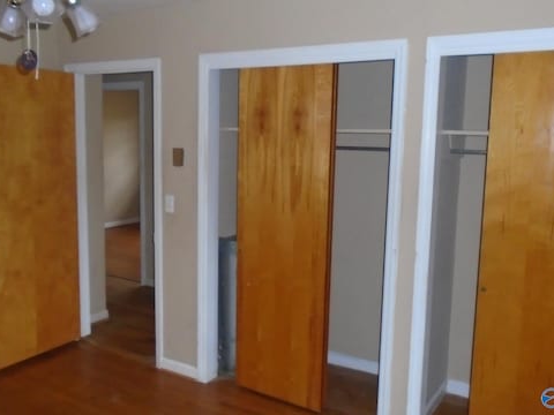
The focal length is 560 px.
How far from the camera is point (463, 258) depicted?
3.74 metres

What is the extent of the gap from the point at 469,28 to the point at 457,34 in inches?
2.2

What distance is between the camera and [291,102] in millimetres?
3296

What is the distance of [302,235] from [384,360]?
84 cm

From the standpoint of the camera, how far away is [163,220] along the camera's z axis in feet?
12.7

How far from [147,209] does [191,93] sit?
2716 millimetres

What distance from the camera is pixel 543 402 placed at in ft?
9.56

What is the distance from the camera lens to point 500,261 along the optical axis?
9.69 ft

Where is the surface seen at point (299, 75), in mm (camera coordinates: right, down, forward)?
(128, -763, 3252)

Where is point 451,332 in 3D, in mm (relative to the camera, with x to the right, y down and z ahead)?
(1166, 838, 3822)

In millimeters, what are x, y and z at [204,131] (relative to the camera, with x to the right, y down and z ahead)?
(-468, -489, 3611)

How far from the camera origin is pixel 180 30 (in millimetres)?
3639

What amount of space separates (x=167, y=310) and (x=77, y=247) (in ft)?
3.26

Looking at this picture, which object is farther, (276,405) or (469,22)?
(276,405)

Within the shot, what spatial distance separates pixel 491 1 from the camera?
2683 millimetres

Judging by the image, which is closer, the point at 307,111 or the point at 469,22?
the point at 469,22

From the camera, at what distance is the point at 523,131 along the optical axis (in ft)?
9.28

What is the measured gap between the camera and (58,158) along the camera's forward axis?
4098 millimetres

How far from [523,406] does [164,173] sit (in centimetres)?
255

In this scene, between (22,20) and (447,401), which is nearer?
(22,20)

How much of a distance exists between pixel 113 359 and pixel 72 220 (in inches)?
43.4

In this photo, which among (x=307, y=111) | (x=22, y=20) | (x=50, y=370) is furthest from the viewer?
(x=50, y=370)

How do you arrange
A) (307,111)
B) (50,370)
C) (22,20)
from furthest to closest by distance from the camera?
(50,370) > (307,111) > (22,20)
